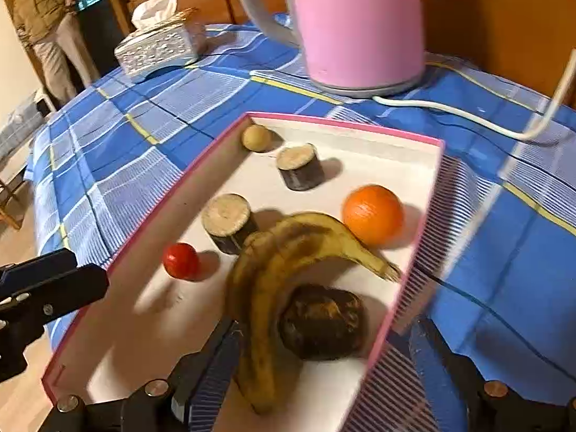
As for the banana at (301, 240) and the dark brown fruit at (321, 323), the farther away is the banana.
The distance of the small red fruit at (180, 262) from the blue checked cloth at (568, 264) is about 27.7 centimeters.
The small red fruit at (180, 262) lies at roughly 20.5 centimeters from the camera.
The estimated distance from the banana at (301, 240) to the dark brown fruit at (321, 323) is 4.9 centimeters.
